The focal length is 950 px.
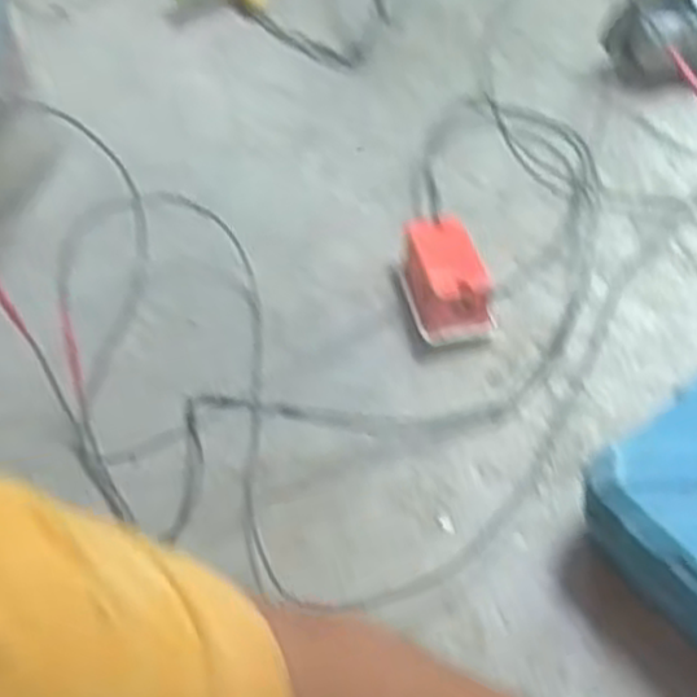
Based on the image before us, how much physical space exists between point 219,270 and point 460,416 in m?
0.296

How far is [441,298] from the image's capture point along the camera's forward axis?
2.779 feet

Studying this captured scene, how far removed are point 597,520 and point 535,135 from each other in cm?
47.8

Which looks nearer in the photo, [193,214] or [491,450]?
[491,450]

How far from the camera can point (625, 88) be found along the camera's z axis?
1025 mm

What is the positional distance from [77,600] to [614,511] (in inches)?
21.21

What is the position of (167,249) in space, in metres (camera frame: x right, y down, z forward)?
(-0.174, -0.093, 0.991)

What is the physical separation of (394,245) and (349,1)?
362mm

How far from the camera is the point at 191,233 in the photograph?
3.215 ft

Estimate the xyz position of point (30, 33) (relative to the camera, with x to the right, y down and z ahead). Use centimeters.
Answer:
(-38.5, -38.1, 131.0)

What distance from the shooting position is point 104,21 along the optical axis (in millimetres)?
1288

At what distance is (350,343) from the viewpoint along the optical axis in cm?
87.4

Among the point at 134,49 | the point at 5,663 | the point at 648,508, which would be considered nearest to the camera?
the point at 5,663

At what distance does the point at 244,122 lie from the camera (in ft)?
3.747

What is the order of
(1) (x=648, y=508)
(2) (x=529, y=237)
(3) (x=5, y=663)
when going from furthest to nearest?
(2) (x=529, y=237), (1) (x=648, y=508), (3) (x=5, y=663)

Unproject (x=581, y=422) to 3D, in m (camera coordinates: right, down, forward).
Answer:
(0.204, 0.065, 0.815)

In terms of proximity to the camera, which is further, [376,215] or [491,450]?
[376,215]

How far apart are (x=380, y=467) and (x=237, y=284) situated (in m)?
0.252

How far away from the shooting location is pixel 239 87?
118.3cm

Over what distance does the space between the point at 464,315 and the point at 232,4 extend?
0.576 metres

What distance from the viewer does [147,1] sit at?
125.6 cm

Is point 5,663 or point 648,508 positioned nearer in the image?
point 5,663

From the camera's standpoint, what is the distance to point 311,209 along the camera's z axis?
1.073m
